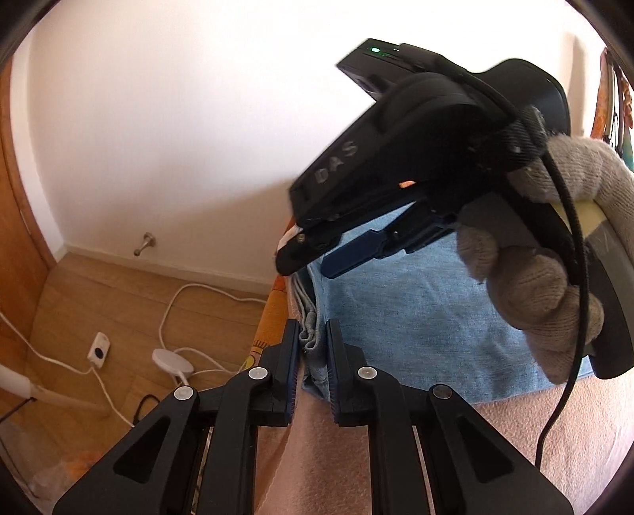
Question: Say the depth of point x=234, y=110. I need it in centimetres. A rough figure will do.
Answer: 33 centimetres.

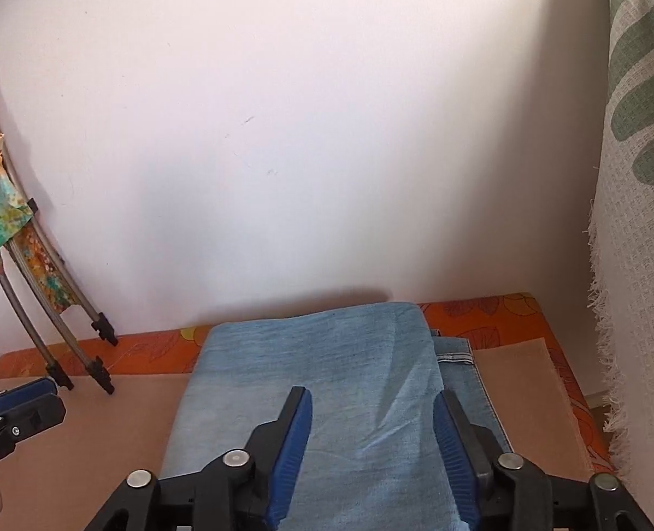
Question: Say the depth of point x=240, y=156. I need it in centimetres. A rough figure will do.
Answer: 30 centimetres.

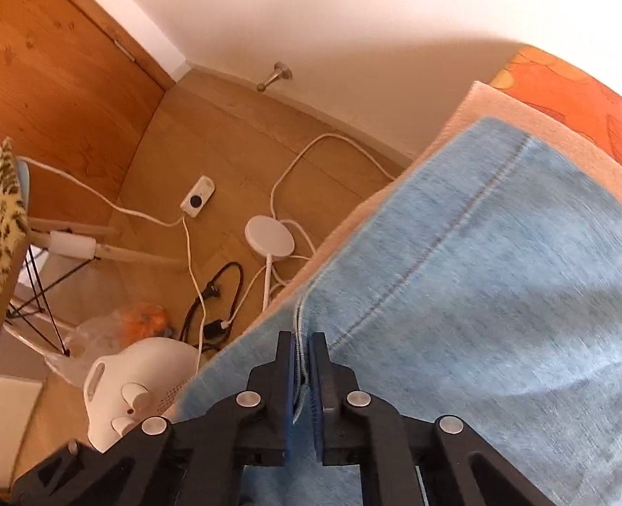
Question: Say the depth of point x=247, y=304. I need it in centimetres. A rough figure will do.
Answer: 57 centimetres.

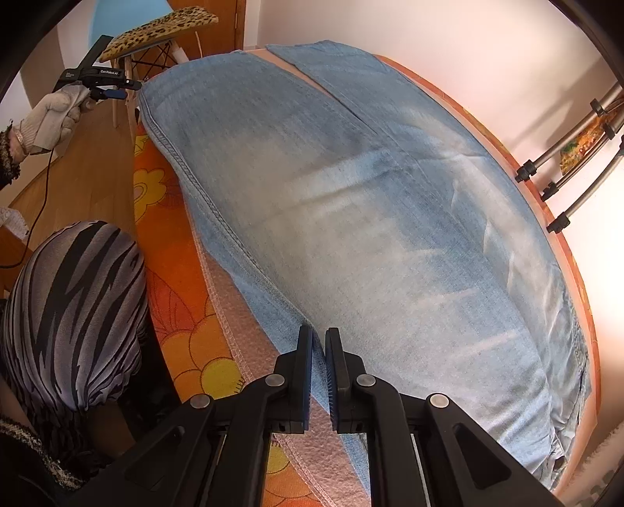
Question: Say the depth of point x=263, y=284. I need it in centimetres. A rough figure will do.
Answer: 16 centimetres.

